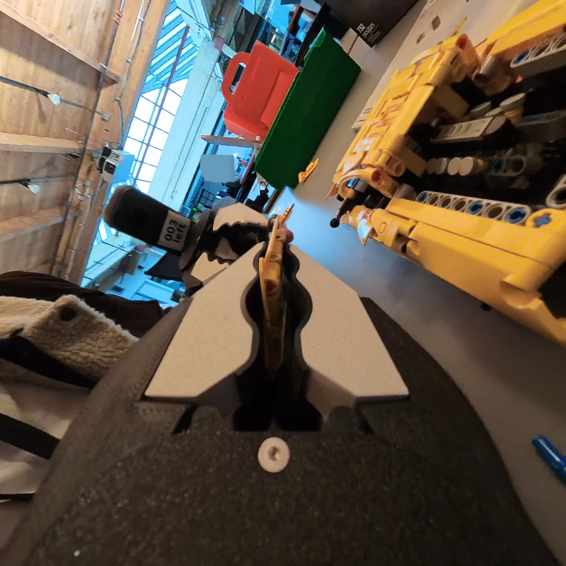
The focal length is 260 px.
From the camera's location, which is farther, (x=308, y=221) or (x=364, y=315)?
(x=308, y=221)

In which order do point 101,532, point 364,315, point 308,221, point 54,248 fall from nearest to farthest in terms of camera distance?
point 101,532 < point 364,315 < point 308,221 < point 54,248

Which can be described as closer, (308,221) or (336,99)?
(308,221)

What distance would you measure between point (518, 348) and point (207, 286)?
125 mm

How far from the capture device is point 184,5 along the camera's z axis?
4.751 metres

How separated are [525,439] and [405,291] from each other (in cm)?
9.2

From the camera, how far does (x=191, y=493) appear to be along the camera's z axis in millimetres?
46

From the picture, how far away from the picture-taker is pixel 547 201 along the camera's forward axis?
0.252 feet

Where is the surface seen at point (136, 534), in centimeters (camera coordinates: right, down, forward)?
(-2.3, 3.9, 4.2)

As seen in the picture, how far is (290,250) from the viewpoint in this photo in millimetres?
125

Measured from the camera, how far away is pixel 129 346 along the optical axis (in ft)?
0.958

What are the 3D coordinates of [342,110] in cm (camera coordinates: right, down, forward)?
(11.7, -34.6, 51.0)

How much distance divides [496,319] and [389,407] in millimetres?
90

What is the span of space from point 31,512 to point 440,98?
196mm

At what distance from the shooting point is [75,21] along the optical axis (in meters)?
3.074

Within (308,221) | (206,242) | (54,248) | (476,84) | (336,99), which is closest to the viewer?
(476,84)

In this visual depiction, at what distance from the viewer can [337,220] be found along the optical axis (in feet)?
0.666

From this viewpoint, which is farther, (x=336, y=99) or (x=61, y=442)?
(x=336, y=99)

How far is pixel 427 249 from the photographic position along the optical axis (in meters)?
0.110

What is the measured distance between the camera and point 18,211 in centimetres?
372.2

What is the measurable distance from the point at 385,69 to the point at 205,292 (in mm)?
468

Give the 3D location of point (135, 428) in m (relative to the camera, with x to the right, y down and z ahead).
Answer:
(-0.032, 0.032, 0.058)

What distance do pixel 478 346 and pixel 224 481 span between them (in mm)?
122
